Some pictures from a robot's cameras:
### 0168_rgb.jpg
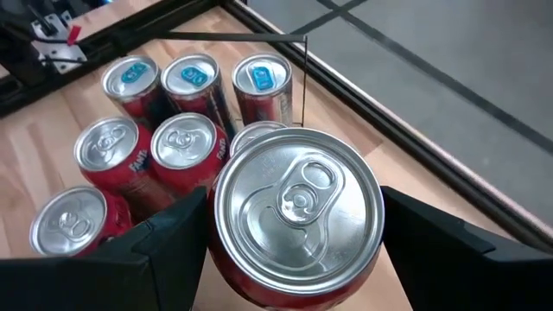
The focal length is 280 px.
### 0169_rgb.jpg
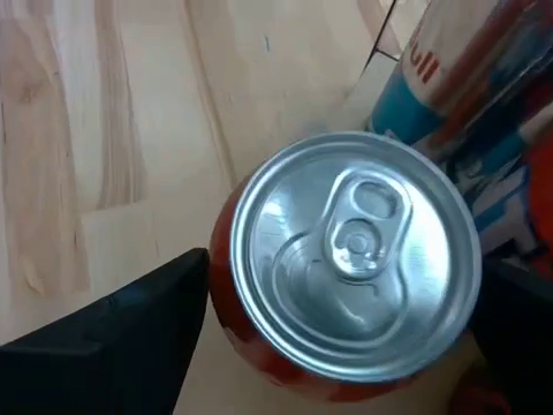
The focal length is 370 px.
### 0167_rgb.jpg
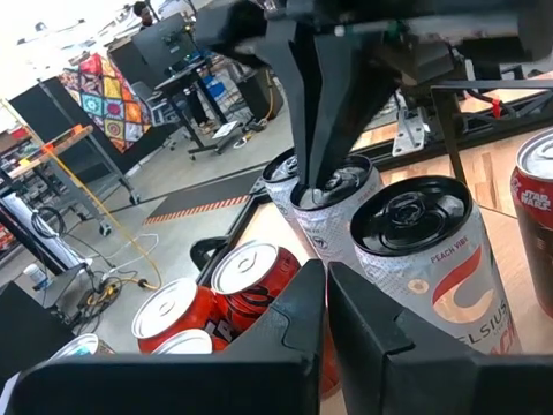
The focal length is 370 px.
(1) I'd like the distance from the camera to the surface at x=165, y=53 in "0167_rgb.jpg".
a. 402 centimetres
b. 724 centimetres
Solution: a
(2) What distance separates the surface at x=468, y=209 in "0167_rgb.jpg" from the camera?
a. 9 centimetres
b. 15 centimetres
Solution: b
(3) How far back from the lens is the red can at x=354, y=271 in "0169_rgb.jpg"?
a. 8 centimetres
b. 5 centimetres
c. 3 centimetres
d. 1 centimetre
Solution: a
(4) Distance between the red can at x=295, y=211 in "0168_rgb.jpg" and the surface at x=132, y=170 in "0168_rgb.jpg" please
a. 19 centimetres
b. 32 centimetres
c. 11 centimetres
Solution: a
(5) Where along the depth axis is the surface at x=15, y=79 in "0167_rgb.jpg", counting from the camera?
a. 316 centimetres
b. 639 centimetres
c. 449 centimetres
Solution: c
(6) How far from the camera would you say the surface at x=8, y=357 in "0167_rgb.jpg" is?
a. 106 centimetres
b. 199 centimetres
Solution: b
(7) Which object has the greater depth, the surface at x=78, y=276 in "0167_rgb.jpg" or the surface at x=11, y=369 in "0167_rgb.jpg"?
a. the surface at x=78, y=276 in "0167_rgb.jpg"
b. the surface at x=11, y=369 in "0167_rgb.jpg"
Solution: a
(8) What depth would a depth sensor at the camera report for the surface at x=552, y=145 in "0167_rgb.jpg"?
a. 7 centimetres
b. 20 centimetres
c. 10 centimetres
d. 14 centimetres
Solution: b
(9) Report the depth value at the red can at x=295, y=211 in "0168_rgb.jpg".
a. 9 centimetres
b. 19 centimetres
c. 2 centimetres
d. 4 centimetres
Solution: a
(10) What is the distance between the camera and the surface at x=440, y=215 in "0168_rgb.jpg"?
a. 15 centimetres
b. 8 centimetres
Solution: b
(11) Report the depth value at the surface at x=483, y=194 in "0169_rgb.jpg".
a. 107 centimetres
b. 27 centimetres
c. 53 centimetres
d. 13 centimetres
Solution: d
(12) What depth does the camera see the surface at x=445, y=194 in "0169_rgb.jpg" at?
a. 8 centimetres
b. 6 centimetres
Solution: a
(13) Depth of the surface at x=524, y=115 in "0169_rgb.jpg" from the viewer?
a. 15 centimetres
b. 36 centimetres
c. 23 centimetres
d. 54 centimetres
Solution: a
